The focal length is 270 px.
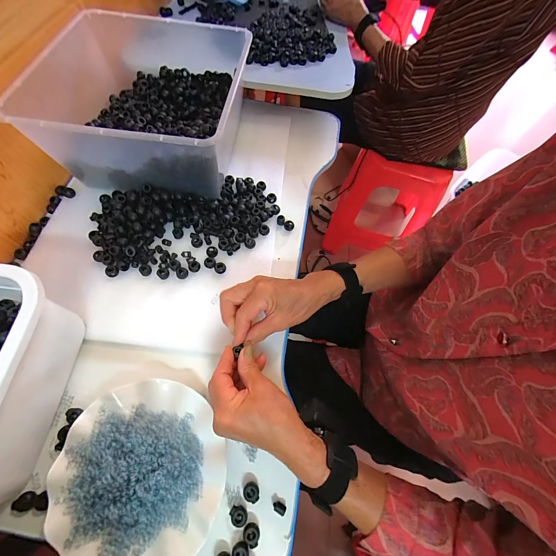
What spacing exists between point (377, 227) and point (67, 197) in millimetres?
1225

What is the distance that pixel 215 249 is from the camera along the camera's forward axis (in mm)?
421

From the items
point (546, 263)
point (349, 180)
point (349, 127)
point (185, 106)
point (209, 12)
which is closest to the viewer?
point (546, 263)

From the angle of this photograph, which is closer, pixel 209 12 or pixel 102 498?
pixel 102 498

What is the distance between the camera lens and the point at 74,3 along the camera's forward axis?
454 mm

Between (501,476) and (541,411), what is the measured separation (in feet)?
0.21

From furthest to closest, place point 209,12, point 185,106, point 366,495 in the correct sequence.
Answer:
point 209,12, point 185,106, point 366,495

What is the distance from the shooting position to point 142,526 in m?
0.28

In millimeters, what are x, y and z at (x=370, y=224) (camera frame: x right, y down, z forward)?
(459, -269, 1324)

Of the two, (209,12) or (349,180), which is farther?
(349,180)

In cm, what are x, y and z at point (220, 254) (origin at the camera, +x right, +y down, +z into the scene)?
(-9.2, -3.8, 42.9)

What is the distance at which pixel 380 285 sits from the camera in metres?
0.37

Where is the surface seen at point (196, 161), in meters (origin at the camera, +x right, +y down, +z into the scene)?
(-0.118, -0.167, 0.383)

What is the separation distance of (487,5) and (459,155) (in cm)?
36.7

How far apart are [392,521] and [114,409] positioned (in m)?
0.32

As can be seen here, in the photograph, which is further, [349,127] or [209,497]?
[349,127]

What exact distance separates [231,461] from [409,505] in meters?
0.19

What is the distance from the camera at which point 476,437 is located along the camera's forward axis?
9.82 inches

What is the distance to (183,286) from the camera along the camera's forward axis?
0.41 m

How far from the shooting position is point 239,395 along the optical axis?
27.4cm

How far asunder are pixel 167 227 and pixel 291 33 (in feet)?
1.78

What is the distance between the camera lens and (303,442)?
0.866ft

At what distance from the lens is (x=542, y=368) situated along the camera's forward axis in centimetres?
19.9
